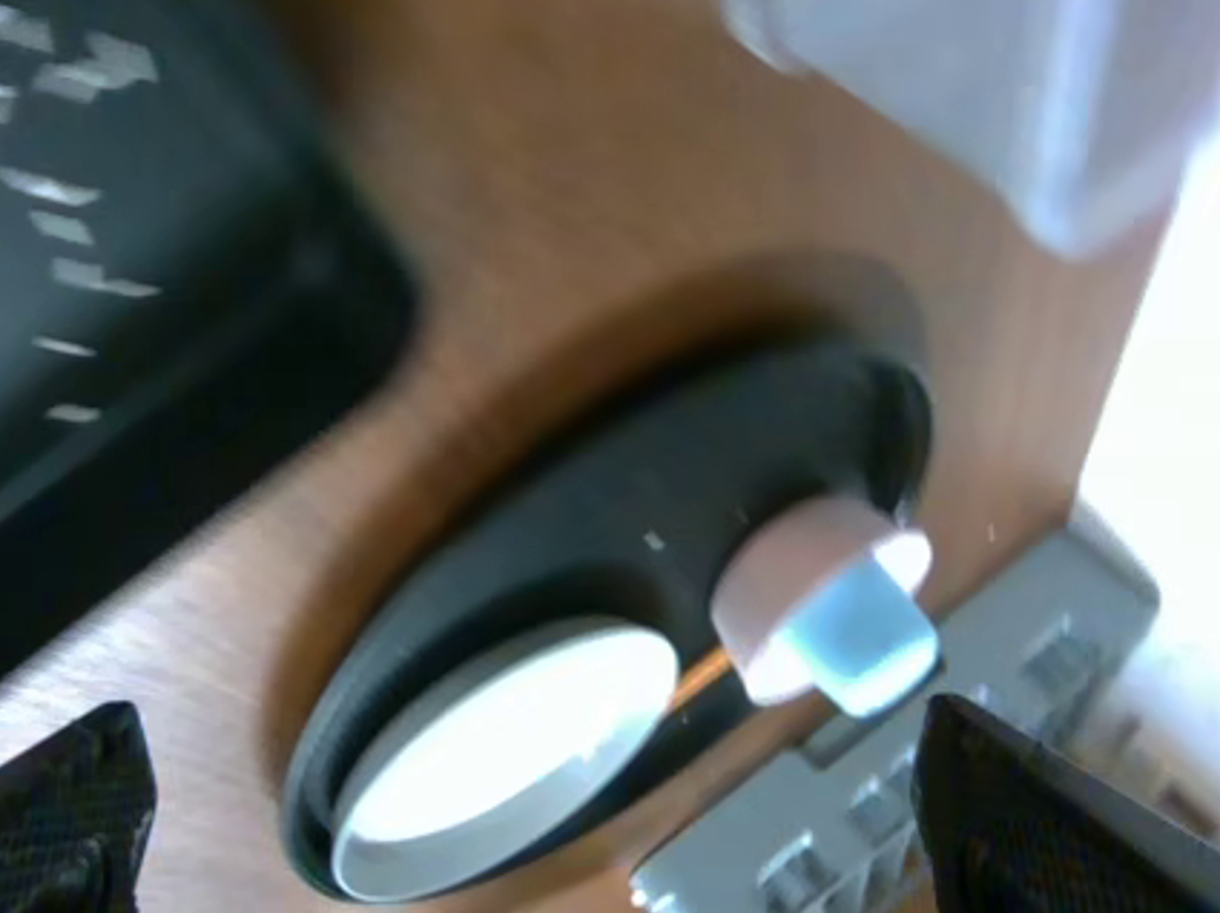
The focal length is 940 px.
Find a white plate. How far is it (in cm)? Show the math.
Location: (521, 733)
Opposite edges: (337, 875), (654, 633)
Size in the image = sqrt((654 - 337)**2 + (875 - 633)**2) = 399 px
Actual size ~ 17.9 cm
Depth = focal length * actual size / size in the image = 940 * 17.9 / 399 = 42.2 cm
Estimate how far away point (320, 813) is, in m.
0.385
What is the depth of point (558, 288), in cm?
28.9
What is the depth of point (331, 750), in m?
0.368
